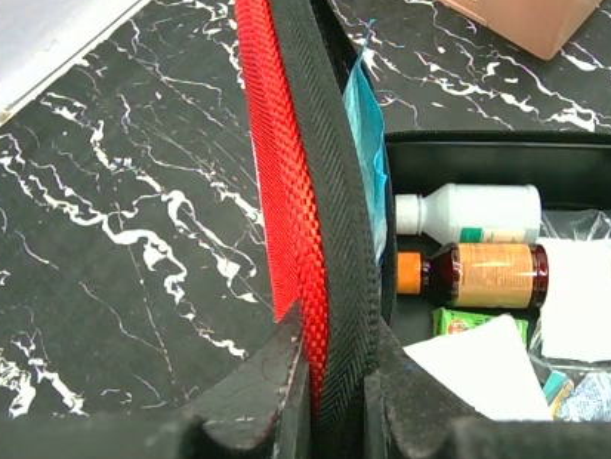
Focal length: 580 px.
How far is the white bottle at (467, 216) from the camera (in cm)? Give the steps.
Actual span ≈ 4.0 cm
Opposite edges: (467, 185), (468, 241)
Apparent span = √((468 - 467)² + (241 - 185)²) = 56 px
Depth = focal length · actual span / apparent span = 580 · 4.0 / 56 = 41.4 cm
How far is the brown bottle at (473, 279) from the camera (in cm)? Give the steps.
Actual span ≈ 4.2 cm
Opposite edges: (473, 243), (473, 307)
Apparent span = 307 - 243 = 64 px
Depth = focal length · actual span / apparent span = 580 · 4.2 / 64 = 38.1 cm
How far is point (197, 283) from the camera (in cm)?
44.1
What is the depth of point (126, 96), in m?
0.51
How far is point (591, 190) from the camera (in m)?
0.41
